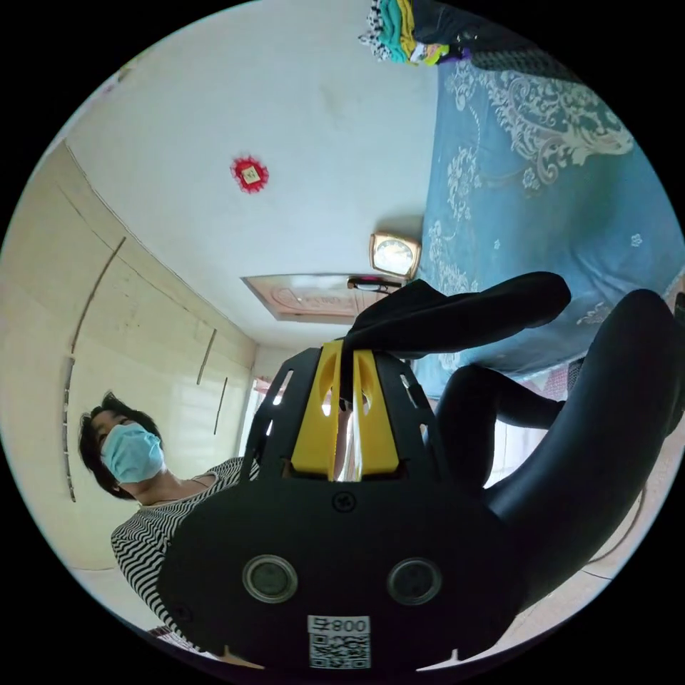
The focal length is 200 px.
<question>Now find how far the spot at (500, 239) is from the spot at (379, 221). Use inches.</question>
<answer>About 61.1 inches.</answer>
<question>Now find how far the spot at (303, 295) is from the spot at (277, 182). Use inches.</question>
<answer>About 79.1 inches.</answer>
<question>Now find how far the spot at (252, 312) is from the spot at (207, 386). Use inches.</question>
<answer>About 81.2 inches.</answer>
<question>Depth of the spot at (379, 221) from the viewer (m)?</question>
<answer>About 1.736 meters.</answer>
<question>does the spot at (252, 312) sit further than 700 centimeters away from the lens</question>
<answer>Nope.</answer>
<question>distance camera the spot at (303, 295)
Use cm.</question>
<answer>About 331.5 centimeters.</answer>
